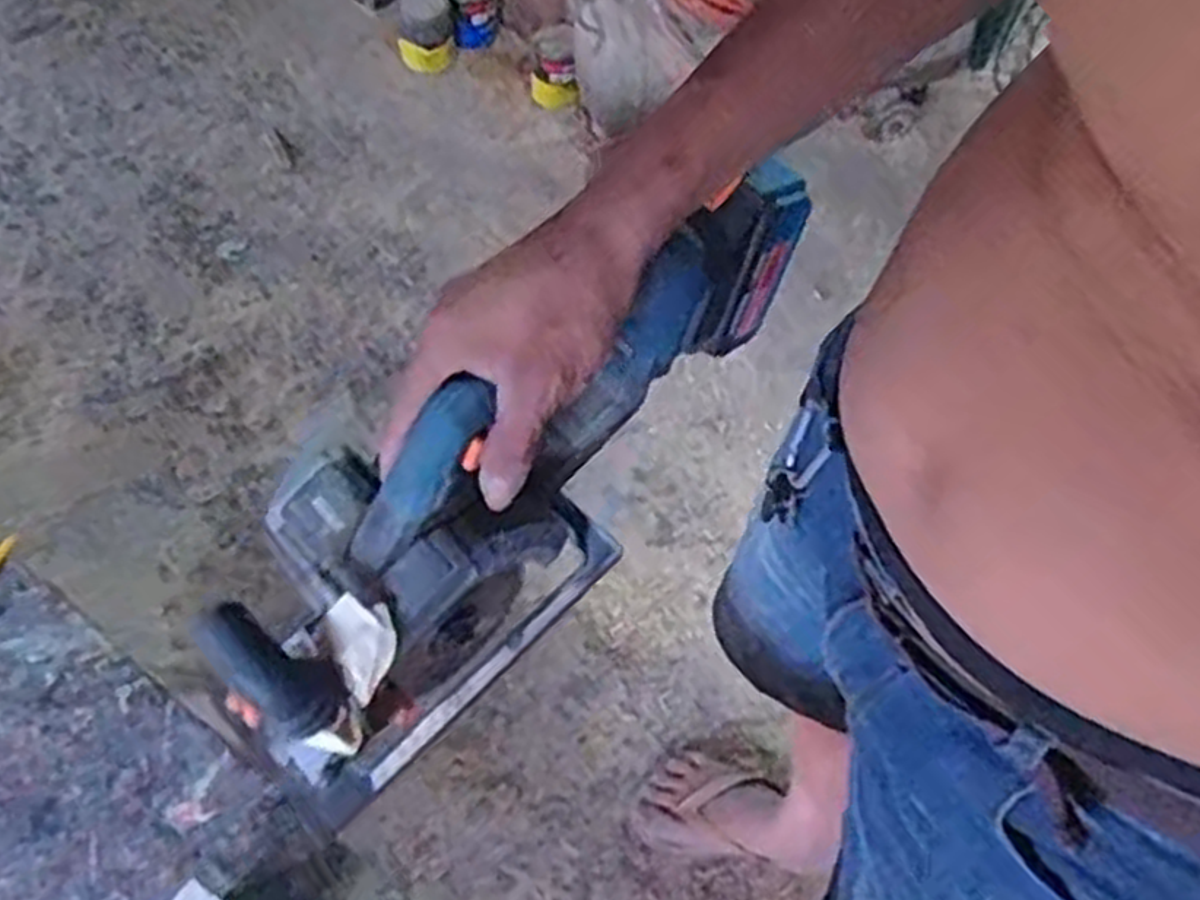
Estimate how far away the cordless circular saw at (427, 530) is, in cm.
57.7
